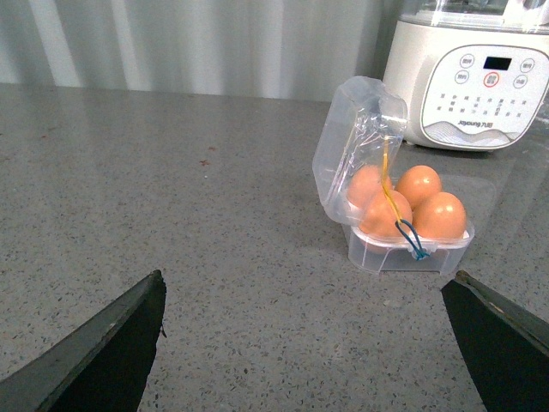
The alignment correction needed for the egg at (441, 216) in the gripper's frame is 11.9 centimeters to the right and 6.5 centimeters down.
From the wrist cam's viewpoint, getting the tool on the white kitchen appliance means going up.
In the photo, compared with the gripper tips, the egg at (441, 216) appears higher.
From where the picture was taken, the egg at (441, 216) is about 26.1 centimeters away.
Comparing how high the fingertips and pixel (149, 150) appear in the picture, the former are lower.
